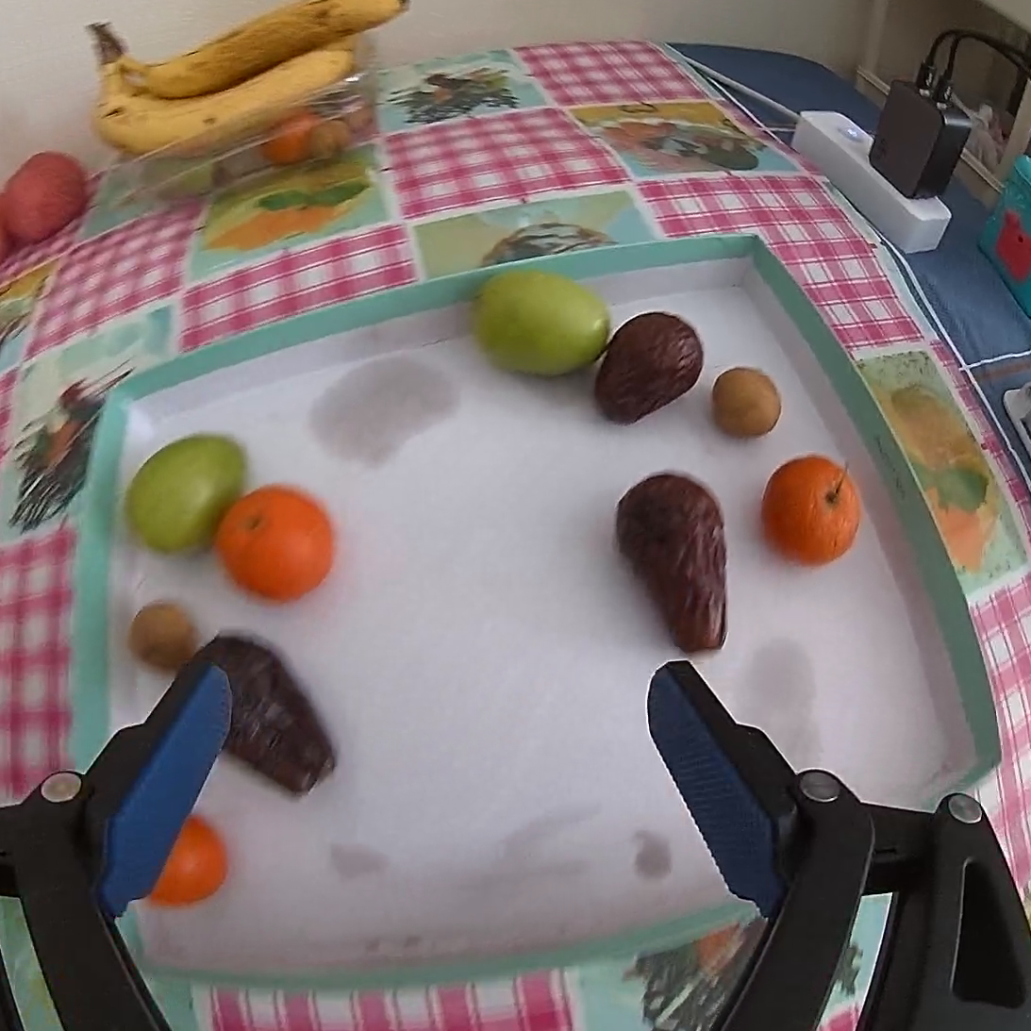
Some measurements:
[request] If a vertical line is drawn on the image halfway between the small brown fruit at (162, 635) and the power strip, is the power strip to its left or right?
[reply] Right.
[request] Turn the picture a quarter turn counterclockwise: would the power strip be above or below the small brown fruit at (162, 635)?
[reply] Above.
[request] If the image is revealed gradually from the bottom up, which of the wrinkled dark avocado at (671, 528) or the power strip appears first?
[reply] The wrinkled dark avocado.
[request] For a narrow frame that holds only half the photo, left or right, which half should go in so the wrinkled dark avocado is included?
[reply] Right.
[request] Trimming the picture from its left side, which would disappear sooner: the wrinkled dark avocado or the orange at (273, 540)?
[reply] The orange.
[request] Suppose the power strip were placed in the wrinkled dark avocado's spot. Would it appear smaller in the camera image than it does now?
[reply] No.
